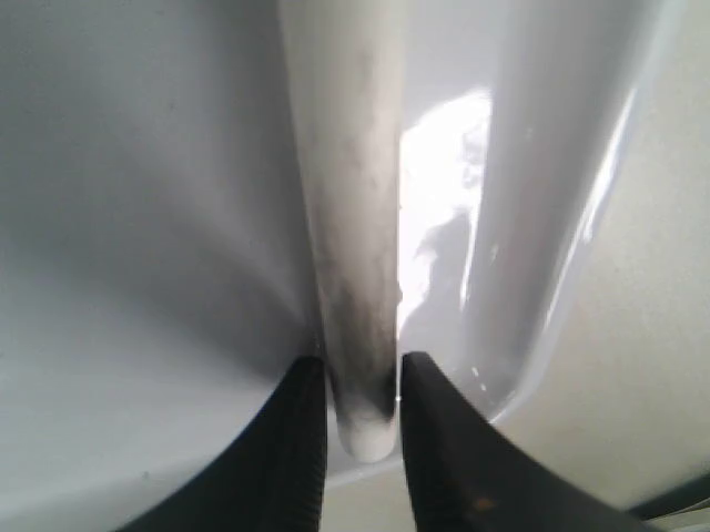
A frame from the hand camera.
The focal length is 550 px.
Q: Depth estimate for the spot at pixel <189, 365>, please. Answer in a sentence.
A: The estimated depth of the spot at pixel <189, 365> from the camera is 11.8 centimeters.
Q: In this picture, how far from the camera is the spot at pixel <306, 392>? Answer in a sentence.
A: The estimated depth of the spot at pixel <306, 392> from the camera is 9.8 centimeters.
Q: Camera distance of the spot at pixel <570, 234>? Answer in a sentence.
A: In this image, the depth of the spot at pixel <570, 234> is roughly 12.4 centimeters.
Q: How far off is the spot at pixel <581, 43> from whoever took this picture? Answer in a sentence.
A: Looking through the camera, the spot at pixel <581, 43> is about 8.7 centimeters away.
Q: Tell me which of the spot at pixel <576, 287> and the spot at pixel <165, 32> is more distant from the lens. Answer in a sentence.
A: Between the spot at pixel <576, 287> and the spot at pixel <165, 32>, the one lying at greater depth is the spot at pixel <576, 287>.
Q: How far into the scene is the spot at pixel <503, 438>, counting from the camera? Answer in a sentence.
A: The distance between the lens and the spot at pixel <503, 438> is 8.3 centimeters.
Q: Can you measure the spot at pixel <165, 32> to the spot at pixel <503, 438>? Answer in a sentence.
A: Measured point to point, the spot at pixel <165, 32> and the spot at pixel <503, 438> are 7.4 centimeters apart.
